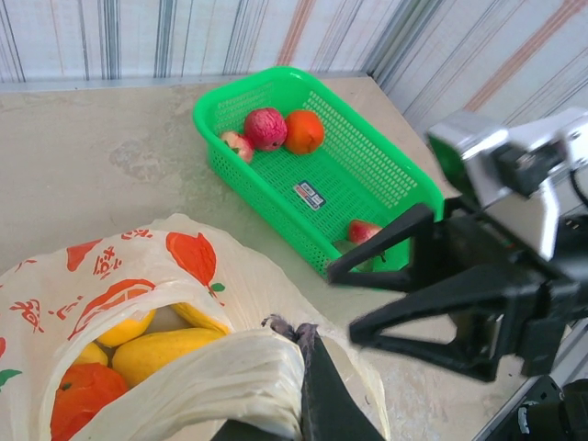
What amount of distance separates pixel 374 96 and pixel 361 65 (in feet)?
0.382

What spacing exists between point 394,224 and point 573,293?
0.099 meters

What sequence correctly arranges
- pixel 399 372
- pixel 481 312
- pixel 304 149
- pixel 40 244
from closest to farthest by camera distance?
pixel 481 312
pixel 40 244
pixel 399 372
pixel 304 149

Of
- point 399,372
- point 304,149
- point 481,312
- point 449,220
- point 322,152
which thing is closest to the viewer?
point 481,312

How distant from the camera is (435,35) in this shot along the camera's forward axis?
80.9 centimetres

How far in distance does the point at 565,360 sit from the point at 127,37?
0.919 meters

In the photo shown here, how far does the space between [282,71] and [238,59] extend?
15.6cm

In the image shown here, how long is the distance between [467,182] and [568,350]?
662mm

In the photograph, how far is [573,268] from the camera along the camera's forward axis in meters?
0.187

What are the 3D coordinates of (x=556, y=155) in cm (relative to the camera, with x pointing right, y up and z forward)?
(11.8, 2.8, 15.7)

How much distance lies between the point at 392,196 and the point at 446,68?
390 millimetres

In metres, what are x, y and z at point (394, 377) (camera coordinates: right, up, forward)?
(0.142, -0.217, 0.485)

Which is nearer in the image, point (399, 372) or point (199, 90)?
point (399, 372)

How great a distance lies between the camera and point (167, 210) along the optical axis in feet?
1.620

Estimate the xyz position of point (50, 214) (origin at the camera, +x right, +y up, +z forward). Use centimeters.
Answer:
(-29.2, 0.4, 43.3)

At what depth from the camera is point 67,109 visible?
0.524m

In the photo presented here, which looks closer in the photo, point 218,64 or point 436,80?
point 218,64

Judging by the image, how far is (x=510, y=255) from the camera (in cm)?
18.3

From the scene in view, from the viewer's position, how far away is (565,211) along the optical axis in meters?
0.686

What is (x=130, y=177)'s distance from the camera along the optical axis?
0.501 meters

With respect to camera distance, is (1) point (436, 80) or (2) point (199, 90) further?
(1) point (436, 80)

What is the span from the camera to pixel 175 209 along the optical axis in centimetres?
50.0

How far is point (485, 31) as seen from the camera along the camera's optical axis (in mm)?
725
